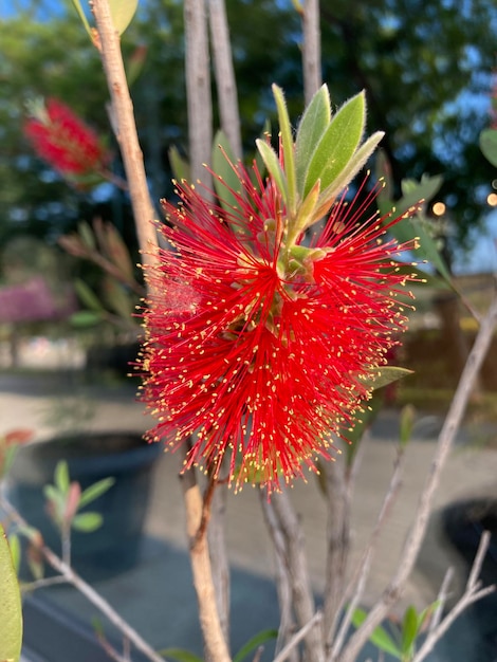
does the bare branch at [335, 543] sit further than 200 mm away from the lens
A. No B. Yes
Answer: B.
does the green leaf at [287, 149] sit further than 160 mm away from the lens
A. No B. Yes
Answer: B.
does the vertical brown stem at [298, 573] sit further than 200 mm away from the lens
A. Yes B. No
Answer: A.
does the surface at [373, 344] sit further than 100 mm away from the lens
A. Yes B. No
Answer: A.
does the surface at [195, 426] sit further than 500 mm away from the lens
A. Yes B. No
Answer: B.
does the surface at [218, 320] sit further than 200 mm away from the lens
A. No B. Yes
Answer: B.
